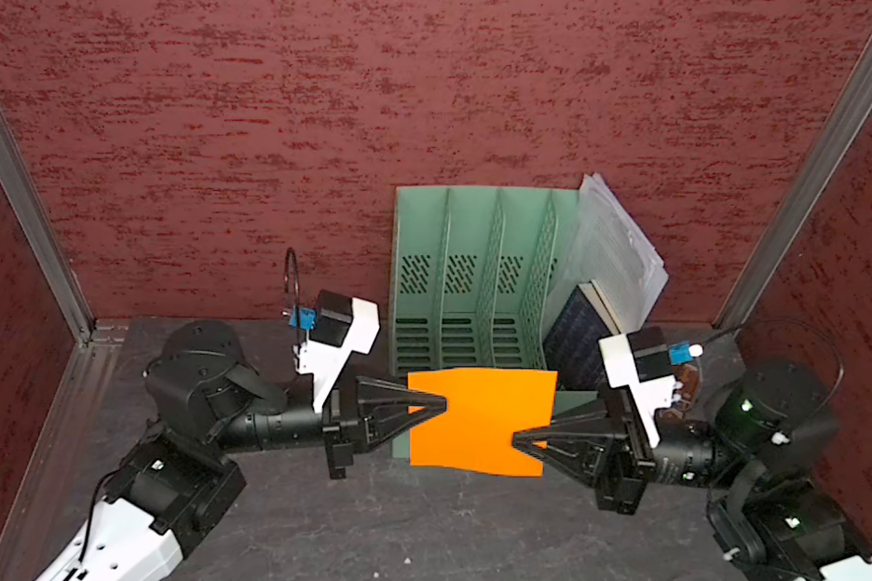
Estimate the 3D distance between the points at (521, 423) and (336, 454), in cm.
16.1
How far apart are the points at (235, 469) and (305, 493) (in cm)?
49.6
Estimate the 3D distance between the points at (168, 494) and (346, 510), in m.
0.518
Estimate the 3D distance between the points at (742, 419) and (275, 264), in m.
0.840
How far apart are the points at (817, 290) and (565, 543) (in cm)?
55.1
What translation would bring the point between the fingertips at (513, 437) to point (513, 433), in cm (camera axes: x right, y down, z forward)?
0.0, -0.3, -0.1
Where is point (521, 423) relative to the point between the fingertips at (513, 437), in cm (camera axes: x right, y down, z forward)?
0.5, -1.2, -0.8
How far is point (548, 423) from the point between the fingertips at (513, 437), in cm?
3.2
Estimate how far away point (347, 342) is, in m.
0.500
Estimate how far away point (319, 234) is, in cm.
112.4
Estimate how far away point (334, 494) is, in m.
1.013
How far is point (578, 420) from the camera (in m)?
0.562
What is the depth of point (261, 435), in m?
0.545
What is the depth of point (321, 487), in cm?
101.5
